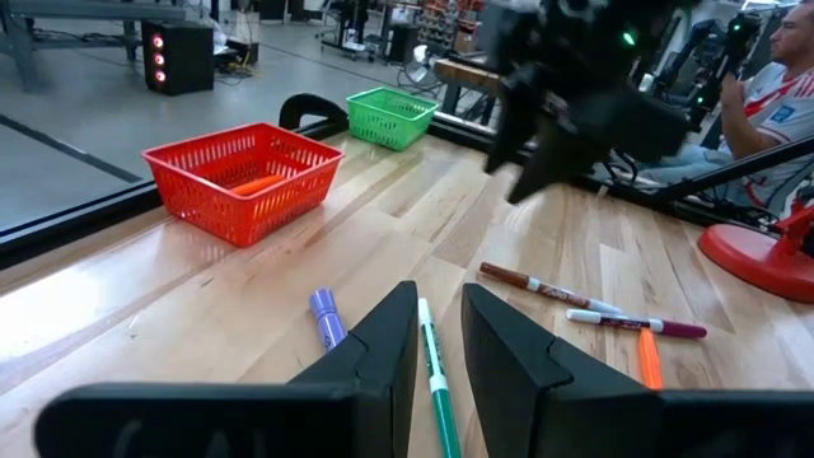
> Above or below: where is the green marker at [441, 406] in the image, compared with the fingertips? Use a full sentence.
The green marker at [441, 406] appears below the fingertips in the image.
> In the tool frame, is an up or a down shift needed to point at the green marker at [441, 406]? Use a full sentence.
In the gripper frame, the vertical direction toward the green marker at [441, 406] is down.
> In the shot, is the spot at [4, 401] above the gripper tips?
No.
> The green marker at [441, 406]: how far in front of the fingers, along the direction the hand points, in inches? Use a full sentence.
Ignoring sideways offset, the green marker at [441, 406] is ahead of the fingertips along the gripper's axis by 3.9 in.
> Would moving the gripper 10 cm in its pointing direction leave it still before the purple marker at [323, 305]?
Yes
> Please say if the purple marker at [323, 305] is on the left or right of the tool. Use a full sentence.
The purple marker at [323, 305] is positioned to the gripper's left.
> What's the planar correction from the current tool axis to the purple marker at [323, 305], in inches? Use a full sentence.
The alignment correction needed for the purple marker at [323, 305] in the gripper frame is 2.8 in to the left and 3.6 in down.
